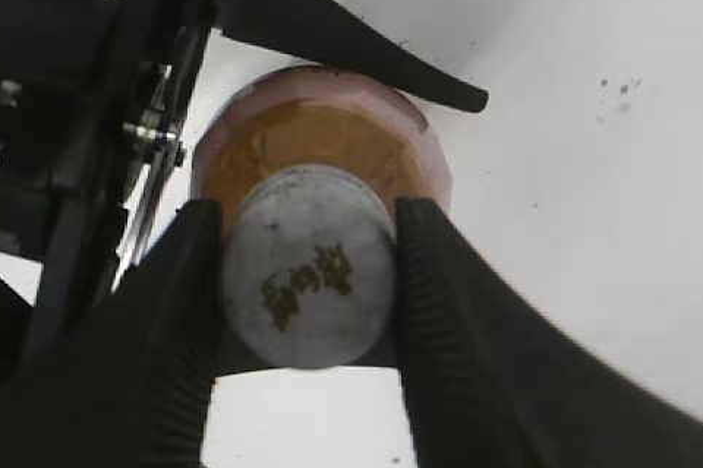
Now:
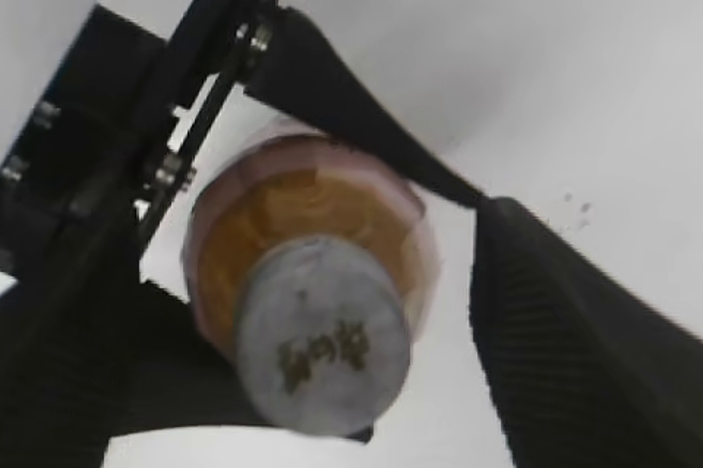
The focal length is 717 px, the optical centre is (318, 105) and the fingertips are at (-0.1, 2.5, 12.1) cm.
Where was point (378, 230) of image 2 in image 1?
[370, 148]
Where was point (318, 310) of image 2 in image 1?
[293, 241]
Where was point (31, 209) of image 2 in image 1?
[17, 189]
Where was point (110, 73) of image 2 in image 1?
[70, 41]
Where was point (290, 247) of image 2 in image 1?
[268, 183]
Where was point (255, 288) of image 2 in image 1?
[231, 230]
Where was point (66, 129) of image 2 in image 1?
[31, 104]
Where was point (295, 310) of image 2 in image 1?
[270, 245]
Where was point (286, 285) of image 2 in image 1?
[256, 222]
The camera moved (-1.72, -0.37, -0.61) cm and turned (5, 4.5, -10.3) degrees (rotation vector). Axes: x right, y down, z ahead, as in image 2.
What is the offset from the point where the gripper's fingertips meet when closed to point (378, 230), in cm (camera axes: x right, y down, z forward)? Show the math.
Same point in image 1: (370, 148)
Lens distortion: small
With the camera's turn undone = (370, 148) rotated by (-5, -4.5, 10.3) degrees = (300, 214)
Disparity in x = 300 - 378 = -78 px
Pixels from centre = 300 - 318 = -18 px
Depth = (focal length * move right - pixels from centre * move ahead) / disparity = (717 * (-1.72) - (-18) * (-0.61)) / (-78) = (-1233.24 - 10.98) / (-78) = -1244.22 / (-78) = 16.0 cm
Right of the camera = (x - centre x) * depth / focal length = (378 - 318) * 16.0 / 717 = 1.3 cm
Down from the camera = (y - centre y) * depth / focal length = (230 - 105) * 16.0 / 717 = 2.8 cm
From the fingertips = (right, down, depth) - fingertips = (1.3, 2.8, 16.0) - (-0.1, 2.5, 12.1) = (1.4, 0.3, 3.9) cm
Between the fingers? no
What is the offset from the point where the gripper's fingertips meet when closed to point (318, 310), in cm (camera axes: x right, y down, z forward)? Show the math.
Same point in image 1: (293, 241)
Lens distortion: small
With the camera's turn undone = (293, 241) rotated by (-5, -4.5, 10.3) degrees = (205, 296)
Disparity in x = 205 - 318 = -113 px
Pixels from centre = 205 - 318 = -113 px
Depth = (focal length * move right - pixels from centre * move ahead) / disparity = (717 * (-1.72) - (-113) * (-0.61)) / (-113) = (-1233.24 - 68.93) / (-113) = -1302.17 / (-113) = 11.5 cm
Right of the camera = (x - centre x) * depth / focal length = (318 - 318) * 11.5 / 717 = 0.0 cm
Down from the camera = (y - centre y) * depth / focal length = (310 - 105) * 11.5 / 717 = 3.3 cm
From the fingertips = (right, down, depth) - fingertips = (0.0, 3.3, 11.5) - (-0.1, 2.5, 12.1) = (0.1, 0.8, -0.6) cm
Between the fingers? yes
